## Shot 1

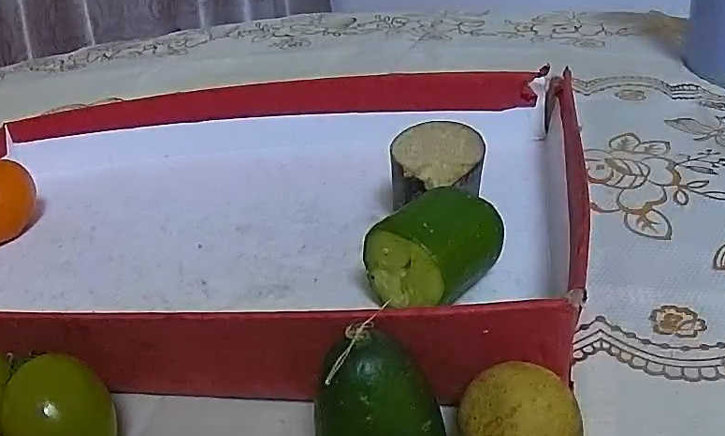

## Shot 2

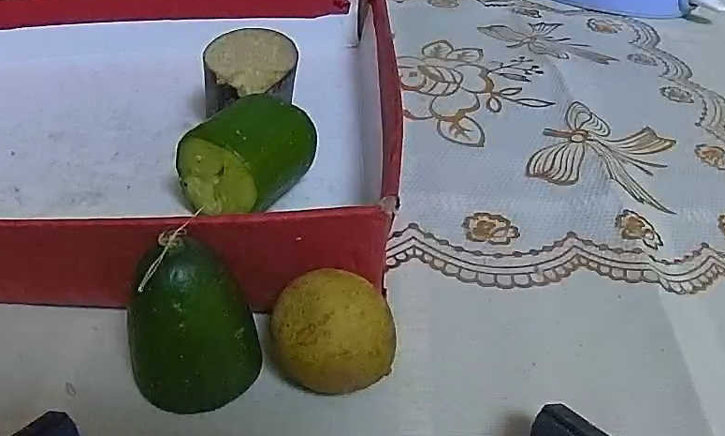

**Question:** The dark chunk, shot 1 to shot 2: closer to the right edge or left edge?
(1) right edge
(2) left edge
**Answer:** (2)

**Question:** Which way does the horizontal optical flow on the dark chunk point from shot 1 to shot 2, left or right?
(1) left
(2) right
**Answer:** (1)

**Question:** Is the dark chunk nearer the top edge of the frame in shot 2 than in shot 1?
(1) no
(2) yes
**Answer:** (2)

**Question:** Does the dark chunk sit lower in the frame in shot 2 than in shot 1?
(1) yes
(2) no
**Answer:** (2)

